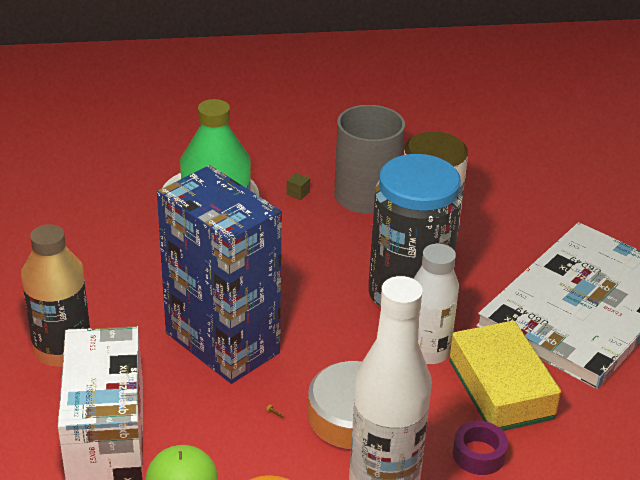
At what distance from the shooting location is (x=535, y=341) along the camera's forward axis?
1.175 m

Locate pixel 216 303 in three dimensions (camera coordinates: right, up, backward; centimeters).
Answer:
(-9.4, -5.7, -109.5)

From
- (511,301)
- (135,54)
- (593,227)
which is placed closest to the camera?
(511,301)

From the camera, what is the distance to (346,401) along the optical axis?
3.538 feet

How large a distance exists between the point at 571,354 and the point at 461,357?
0.363 ft

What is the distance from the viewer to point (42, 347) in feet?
3.744

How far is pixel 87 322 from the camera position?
1.150 meters

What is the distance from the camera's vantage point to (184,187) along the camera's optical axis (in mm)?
1092

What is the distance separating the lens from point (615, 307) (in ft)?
3.998

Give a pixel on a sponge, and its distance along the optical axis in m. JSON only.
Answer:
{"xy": [504, 376], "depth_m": 1.106}

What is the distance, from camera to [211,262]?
1070 millimetres

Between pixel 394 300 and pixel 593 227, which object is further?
pixel 593 227

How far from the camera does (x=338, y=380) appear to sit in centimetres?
109.9

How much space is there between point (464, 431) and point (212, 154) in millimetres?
350

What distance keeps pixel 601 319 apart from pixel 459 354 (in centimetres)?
16.3

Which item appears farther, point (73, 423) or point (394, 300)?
point (73, 423)

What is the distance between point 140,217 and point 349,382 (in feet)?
1.201

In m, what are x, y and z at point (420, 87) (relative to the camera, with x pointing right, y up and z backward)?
(0.131, 0.199, -1.582)
